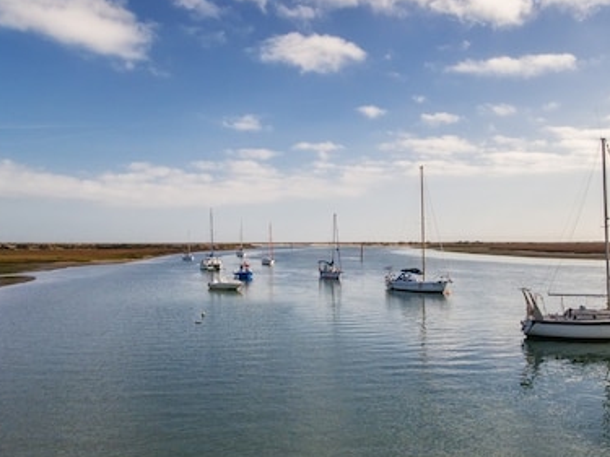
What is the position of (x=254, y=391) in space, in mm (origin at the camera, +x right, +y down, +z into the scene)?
(-2076, 6921, 26022)

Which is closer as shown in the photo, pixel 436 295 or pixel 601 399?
pixel 601 399

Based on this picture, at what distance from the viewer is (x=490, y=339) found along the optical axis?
37924 mm

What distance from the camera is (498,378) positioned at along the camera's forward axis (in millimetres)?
27411

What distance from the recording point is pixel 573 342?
35822mm

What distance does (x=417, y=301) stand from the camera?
60.9 meters

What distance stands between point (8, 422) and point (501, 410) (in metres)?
17.8

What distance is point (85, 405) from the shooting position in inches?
967

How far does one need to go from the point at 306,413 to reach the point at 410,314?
29.8m

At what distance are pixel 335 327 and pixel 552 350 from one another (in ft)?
51.9

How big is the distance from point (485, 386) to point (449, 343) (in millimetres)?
10229

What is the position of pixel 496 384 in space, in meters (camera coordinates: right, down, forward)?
(8.60, 7.03, 26.21)

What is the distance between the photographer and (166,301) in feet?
209

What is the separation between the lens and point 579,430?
19.8m

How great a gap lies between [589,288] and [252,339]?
49.2 m

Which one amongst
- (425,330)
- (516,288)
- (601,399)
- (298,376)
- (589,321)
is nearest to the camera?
(601,399)

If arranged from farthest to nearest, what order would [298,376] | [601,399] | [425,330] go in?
[425,330]
[298,376]
[601,399]

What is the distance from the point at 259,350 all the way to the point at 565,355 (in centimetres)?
1760

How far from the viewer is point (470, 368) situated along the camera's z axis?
29688 millimetres

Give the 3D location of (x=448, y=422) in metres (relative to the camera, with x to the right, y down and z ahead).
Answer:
(5.05, 6.85, 20.82)

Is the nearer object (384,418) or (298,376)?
(384,418)

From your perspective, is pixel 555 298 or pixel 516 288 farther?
pixel 516 288

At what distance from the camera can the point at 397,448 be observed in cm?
1843
